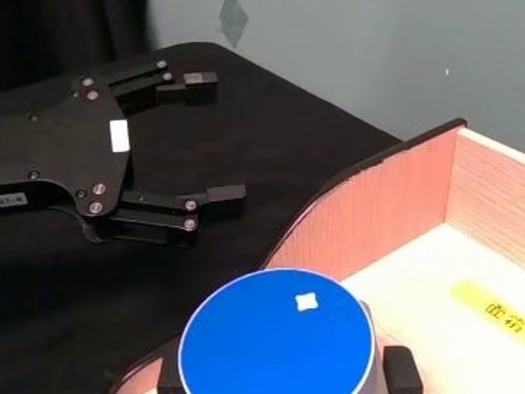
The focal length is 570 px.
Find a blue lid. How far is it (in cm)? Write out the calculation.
Pixel: (275, 352)
Edge pixels: (180, 350), (372, 350)
Size in the image = 372 - 180 = 192 px
Real size ≈ 4.6 cm
Distance from the camera = focal length · real size / size in the image = 570 · 4.6 / 192 = 13.7 cm
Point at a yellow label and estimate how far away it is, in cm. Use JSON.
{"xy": [472, 294], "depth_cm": 24.8}
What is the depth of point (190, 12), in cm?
80.8
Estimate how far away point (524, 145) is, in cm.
41.9
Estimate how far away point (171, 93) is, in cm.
31.0
